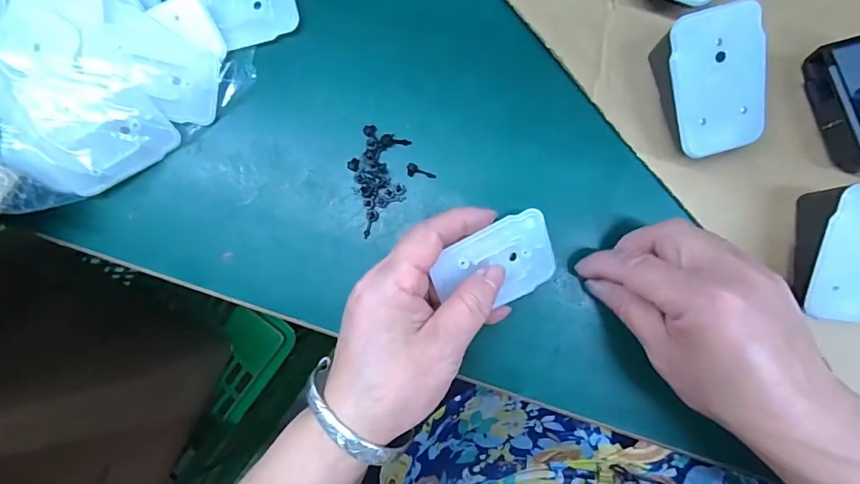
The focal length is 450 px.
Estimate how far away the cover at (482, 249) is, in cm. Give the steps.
Endpoints: (436, 295), (549, 238)
Real size: about 6.9 cm
Apparent size = sqrt((549 - 436)^2 + (295 - 238)^2) = 127 px
Depth = focal length * real size / apparent size = 450 * 6.9 / 127 = 24.4 cm
